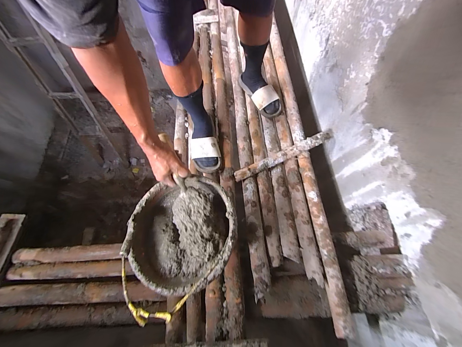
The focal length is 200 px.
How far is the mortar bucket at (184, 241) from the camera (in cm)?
50.6
